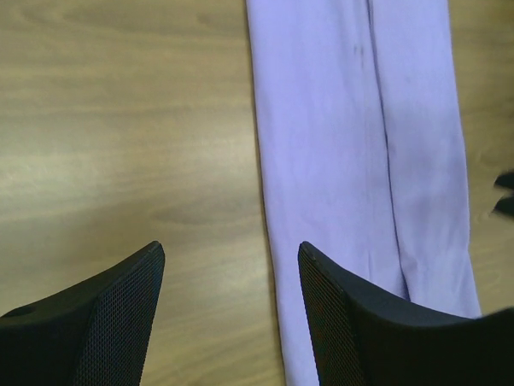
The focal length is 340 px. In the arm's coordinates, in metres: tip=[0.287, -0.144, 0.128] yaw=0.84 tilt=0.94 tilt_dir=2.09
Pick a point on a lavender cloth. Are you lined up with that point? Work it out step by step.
Lavender cloth: at (330, 149)
Where the gripper would land if it went straight down: (176, 231)
Error right in the image ≈ 0.141 m
Error up in the image ≈ 0.070 m
Image right, in the arm's axes = (cos(yaw), sin(yaw)) = (cos(0.84), sin(0.84)) = (0.667, 0.745)
Image up, in the arm's axes = (-sin(yaw), cos(yaw)) = (-0.745, 0.667)
Move = error right · image right + error up · image up = 0.141 · (0.667, 0.745) + 0.070 · (-0.745, 0.667) = (0.042, 0.152) m
Target = tip + move = (0.287, -0.144) + (0.042, 0.152) = (0.329, 0.008) m
Distance to move = √(0.042² + 0.152²) = 0.158 m
Lined up (within 0.02 m)? 0.158 ≥ 0.02, so no
